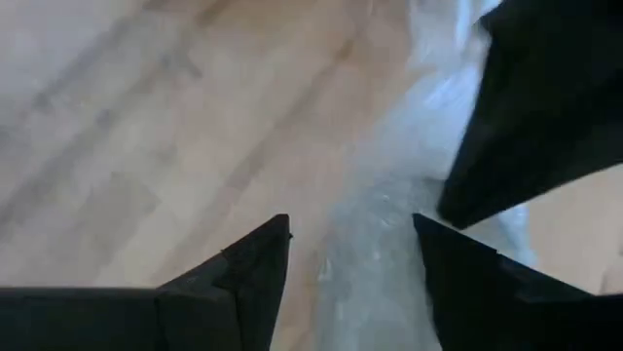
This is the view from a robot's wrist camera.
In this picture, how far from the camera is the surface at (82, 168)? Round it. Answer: 21cm
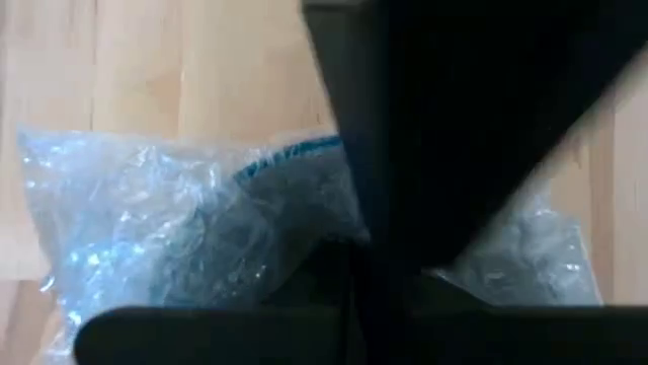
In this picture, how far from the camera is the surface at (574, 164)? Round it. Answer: 17cm
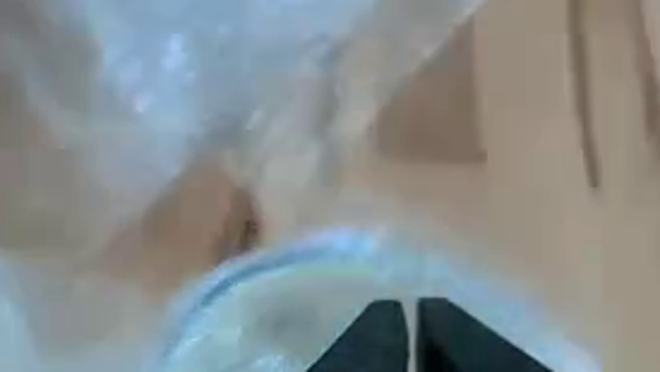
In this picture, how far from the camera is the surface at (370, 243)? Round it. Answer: 29cm
